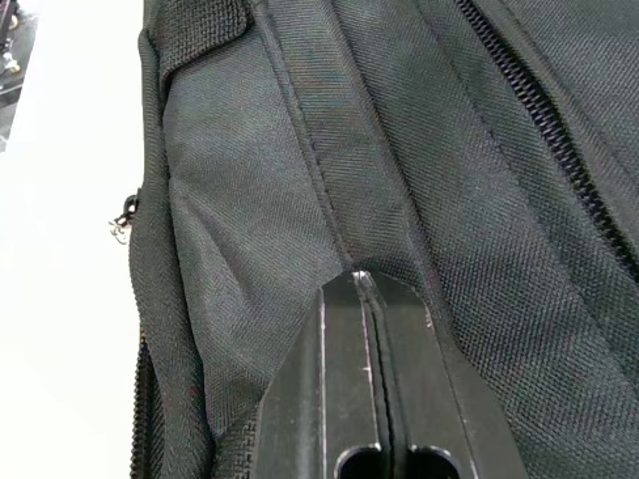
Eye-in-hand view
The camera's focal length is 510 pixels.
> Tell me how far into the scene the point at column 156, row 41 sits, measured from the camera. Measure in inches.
Roughly 6.4 in from the viewpoint.
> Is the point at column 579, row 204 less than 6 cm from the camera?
nope
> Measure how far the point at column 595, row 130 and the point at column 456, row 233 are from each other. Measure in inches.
~1.4 in
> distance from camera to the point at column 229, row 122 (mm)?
131 mm, roughly.
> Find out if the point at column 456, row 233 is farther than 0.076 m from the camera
yep
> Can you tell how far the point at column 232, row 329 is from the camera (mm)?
Depth: 104 mm.
